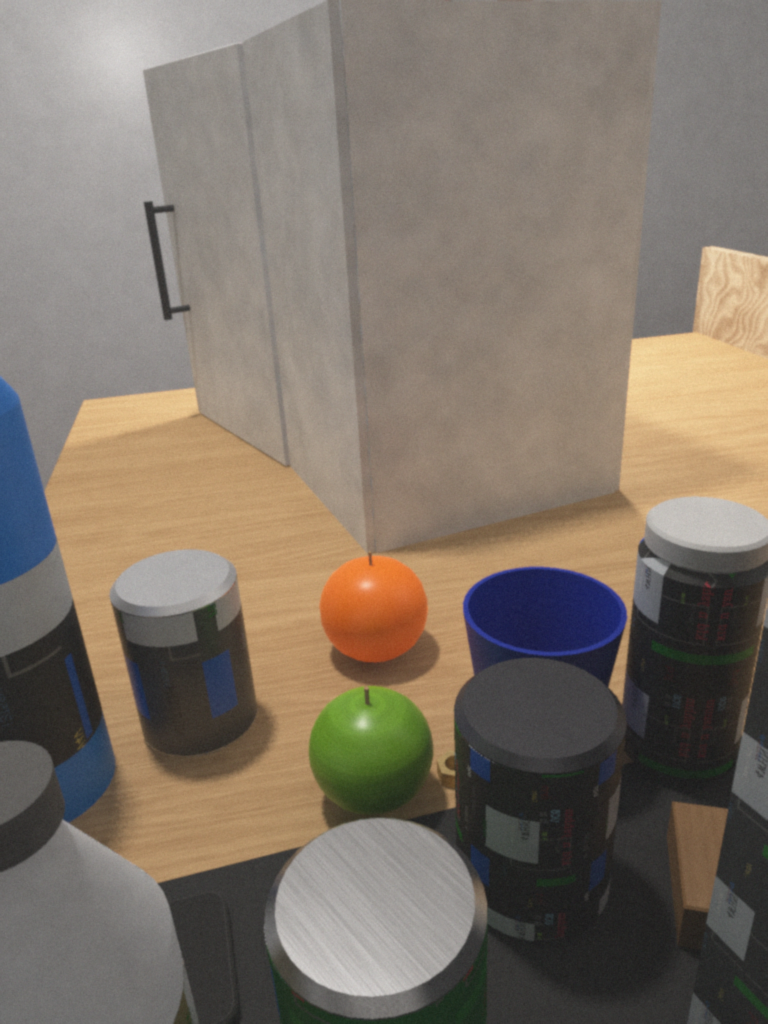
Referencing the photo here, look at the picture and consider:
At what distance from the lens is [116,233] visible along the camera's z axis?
94.16 inches

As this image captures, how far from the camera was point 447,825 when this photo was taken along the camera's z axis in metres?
0.421

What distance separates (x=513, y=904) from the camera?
1.139 ft

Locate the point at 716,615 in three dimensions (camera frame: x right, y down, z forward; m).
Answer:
(0.163, 0.051, 0.382)

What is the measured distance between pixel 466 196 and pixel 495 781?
1.502 ft

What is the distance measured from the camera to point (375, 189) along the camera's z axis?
1.896ft

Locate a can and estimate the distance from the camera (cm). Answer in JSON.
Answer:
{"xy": [538, 793], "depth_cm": 31.5}

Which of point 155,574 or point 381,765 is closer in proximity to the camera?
point 381,765

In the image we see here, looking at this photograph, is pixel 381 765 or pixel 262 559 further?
pixel 262 559

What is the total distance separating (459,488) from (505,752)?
415mm

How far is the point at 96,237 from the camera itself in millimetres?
2371

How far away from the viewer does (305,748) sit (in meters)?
0.484

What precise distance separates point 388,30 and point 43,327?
7.044 ft

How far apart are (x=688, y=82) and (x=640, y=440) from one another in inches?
113.08

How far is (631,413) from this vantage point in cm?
100.1

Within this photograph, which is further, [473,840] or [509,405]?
[509,405]

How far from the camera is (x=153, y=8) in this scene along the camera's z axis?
7.279 feet

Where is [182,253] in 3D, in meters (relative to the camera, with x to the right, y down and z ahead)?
(-0.251, -0.321, 0.972)
